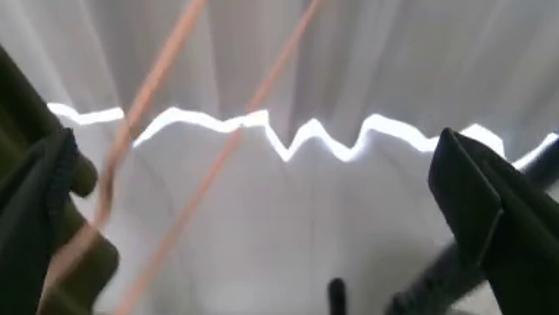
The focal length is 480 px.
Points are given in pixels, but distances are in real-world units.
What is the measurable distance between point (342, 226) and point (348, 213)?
0.137 ft

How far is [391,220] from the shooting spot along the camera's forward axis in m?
1.282

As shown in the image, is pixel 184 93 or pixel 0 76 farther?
pixel 184 93

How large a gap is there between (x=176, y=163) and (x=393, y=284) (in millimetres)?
641

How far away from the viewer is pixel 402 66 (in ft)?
3.848

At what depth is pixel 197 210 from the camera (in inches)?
49.01

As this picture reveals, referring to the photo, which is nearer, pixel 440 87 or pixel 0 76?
pixel 0 76

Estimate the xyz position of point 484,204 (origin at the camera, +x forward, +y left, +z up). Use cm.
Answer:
(16.1, -6.5, -1.5)

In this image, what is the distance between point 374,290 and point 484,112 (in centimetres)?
55.5

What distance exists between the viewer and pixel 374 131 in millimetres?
1389

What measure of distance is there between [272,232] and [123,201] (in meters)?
0.402

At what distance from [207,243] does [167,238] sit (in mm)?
103

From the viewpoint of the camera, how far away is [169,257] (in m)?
1.175

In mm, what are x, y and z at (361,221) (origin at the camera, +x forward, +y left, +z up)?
(1269, -207, -167)

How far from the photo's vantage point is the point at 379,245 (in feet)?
4.075

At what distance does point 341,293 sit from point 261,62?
589mm

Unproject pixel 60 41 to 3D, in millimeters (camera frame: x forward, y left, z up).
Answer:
(1124, 543, 289)

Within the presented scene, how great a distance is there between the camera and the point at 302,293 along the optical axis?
1.158 metres

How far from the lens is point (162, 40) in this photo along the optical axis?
1.130 metres

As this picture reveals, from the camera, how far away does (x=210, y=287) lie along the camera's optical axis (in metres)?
1.146

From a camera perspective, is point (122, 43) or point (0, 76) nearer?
point (0, 76)
